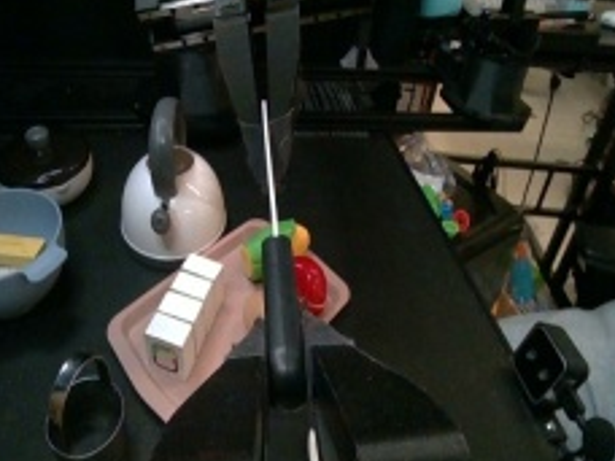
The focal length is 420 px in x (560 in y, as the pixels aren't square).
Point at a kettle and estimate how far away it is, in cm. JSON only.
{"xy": [173, 203], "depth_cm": 45.6}
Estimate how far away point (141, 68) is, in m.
0.731
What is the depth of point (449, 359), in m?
0.419
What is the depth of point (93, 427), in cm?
34.8
